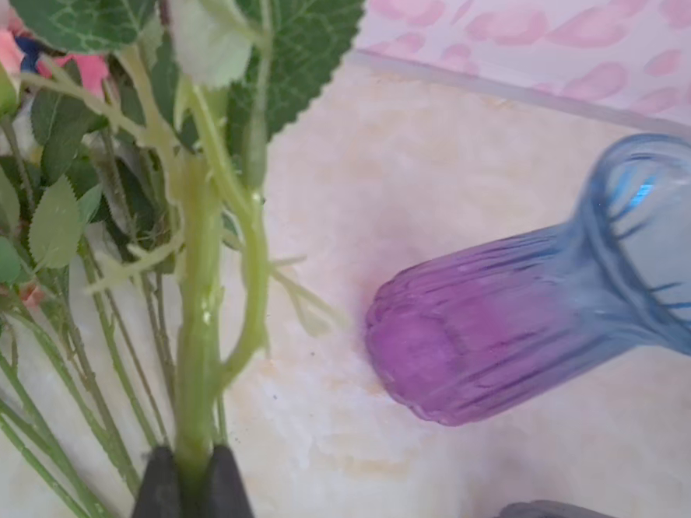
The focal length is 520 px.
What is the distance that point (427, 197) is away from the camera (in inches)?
20.50

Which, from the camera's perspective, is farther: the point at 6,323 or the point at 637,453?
the point at 637,453

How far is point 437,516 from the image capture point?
422 mm

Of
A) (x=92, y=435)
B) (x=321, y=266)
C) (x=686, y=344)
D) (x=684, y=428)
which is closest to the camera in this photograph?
(x=686, y=344)

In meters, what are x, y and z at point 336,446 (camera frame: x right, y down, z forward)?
(-0.013, 0.122, 0.405)

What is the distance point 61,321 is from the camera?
11.78 inches

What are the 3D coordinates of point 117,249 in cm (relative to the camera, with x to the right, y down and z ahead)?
(-17.4, -0.5, 37.4)

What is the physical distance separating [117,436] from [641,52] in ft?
2.01

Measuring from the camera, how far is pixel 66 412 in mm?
328

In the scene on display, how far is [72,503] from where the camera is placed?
30.3cm

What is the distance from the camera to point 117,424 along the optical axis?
34.0 centimetres

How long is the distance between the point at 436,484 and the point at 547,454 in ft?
0.32

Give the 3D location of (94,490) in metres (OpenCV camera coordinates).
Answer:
(-0.159, 0.138, 0.322)

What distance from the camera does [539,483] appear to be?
46.5 cm

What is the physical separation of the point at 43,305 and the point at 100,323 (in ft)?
0.13

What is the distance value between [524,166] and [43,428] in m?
0.49

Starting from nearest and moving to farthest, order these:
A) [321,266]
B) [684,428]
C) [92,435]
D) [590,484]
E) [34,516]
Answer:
1. [34,516]
2. [92,435]
3. [321,266]
4. [590,484]
5. [684,428]

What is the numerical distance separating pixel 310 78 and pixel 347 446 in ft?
1.18

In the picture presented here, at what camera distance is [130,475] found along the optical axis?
0.32m

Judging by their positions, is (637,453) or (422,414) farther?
(637,453)

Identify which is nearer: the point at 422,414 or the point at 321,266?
the point at 422,414

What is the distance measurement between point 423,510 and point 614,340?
186mm

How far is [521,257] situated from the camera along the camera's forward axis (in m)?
0.33
